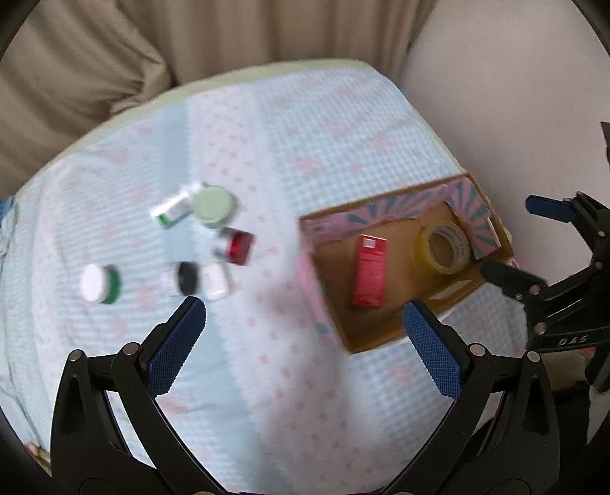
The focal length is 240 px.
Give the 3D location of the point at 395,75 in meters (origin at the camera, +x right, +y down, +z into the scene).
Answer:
(0.364, -0.614, 0.721)

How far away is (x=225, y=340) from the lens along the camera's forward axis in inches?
12.66

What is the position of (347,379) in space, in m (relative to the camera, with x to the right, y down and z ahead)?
(0.068, 0.231, 0.306)

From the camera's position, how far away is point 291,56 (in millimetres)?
660

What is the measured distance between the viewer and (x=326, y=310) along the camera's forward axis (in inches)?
10.08

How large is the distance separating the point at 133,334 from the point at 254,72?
730mm

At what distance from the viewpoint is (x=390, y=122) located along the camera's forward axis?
1.588ft

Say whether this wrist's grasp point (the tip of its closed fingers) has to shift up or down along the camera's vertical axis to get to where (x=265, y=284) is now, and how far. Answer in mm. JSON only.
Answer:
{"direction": "down", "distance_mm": 53}

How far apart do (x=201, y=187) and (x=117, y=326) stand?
0.32 metres

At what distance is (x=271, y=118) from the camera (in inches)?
19.08

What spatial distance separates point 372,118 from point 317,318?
447 millimetres

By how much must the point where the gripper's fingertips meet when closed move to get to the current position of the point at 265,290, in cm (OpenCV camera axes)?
(-6.0, 6.2, 23.3)

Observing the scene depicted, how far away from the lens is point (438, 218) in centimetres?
40.4

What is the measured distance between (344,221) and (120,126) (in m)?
0.71

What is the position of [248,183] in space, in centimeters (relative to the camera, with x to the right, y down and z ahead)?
(-10.5, -9.0, 43.5)

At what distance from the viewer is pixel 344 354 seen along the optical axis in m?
0.32

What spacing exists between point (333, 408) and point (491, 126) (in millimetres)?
796

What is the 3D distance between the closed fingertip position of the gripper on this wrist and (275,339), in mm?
246

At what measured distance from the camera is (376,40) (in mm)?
619

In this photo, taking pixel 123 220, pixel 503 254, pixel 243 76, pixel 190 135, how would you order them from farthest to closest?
pixel 243 76, pixel 190 135, pixel 123 220, pixel 503 254

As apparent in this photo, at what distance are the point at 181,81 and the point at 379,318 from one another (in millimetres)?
846

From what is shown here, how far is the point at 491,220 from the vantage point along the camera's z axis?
291 millimetres

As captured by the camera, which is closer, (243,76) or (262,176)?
(262,176)

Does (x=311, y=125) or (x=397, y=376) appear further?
(x=311, y=125)

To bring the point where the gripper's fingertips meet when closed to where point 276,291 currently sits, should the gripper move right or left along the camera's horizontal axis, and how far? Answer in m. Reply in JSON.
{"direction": "left", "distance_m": 0.043}

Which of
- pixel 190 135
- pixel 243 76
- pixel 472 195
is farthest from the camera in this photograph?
pixel 243 76

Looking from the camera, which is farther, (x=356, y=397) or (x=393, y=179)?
(x=393, y=179)
